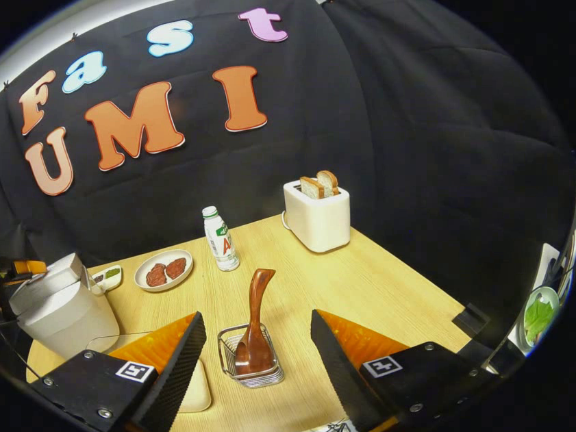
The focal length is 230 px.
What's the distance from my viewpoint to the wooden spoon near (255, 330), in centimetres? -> 26.7 centimetres
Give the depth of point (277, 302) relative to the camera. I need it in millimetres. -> 433 millimetres
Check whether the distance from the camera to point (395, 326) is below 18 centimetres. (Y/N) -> N
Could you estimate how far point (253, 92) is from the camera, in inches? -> 27.6 inches
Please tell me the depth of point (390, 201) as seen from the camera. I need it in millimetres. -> 909 millimetres
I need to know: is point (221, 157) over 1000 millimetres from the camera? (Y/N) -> N
